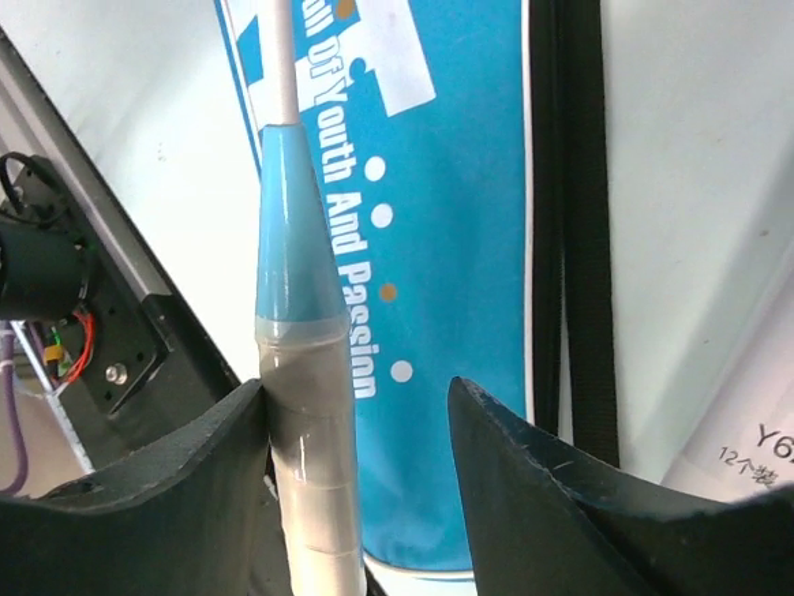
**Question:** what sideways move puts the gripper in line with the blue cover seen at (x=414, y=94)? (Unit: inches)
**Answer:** That's 1.0 inches to the right.

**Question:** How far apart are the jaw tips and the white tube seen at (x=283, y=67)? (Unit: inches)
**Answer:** Around 3.3 inches to the white tube seen at (x=283, y=67).

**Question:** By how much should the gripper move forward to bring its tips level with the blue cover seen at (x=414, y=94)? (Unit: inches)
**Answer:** Roughly 6.8 inches.

